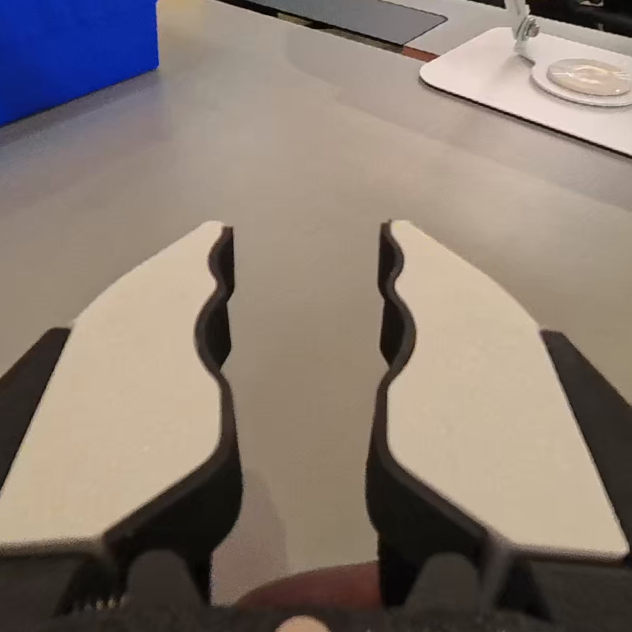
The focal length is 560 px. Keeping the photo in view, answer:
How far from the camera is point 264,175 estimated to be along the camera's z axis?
0.334 metres

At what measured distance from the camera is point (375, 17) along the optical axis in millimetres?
532

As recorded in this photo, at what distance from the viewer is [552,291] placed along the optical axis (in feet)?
0.891

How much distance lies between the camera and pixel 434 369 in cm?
8.6

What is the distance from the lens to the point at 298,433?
0.215m

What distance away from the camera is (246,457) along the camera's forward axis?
20.8 cm

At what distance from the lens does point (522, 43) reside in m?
0.459

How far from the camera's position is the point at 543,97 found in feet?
1.344

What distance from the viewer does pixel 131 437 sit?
0.075 meters

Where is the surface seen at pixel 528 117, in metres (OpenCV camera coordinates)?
(0.151, -0.144, 0.387)
